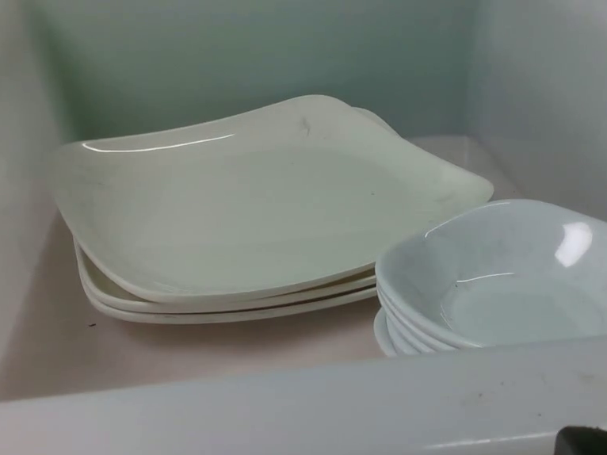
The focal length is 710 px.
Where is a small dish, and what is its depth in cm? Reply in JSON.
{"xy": [245, 207], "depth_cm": 48.3}
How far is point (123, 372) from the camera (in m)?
0.369
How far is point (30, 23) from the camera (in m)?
0.491
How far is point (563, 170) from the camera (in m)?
0.455
